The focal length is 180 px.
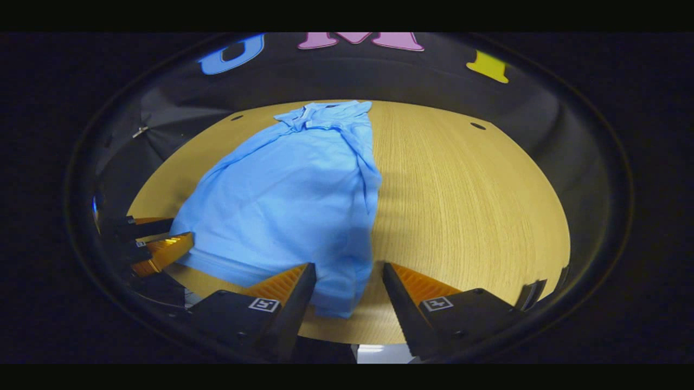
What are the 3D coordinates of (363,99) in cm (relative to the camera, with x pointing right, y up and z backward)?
(6.0, 43.2, -55.6)

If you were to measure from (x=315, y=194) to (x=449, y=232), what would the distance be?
0.566 ft

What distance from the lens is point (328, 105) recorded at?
1.427ft

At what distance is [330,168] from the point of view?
0.254 meters

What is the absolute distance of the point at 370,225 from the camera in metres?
0.181

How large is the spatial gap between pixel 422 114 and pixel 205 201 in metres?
0.580

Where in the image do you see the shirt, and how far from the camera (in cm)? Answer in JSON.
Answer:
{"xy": [293, 200], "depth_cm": 20.7}

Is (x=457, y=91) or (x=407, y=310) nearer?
(x=407, y=310)

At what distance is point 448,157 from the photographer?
27.3 centimetres

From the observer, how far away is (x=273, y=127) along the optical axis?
0.360m

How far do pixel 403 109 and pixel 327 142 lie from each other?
0.317 metres

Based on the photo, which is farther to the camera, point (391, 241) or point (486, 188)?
point (486, 188)

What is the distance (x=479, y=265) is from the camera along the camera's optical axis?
0.138 m

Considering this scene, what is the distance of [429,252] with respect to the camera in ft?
0.519

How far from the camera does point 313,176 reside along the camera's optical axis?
0.243 meters

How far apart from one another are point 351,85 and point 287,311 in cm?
68.1

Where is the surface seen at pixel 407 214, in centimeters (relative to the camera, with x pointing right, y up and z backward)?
(7.0, -2.1, -19.3)

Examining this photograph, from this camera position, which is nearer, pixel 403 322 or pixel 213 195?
pixel 403 322
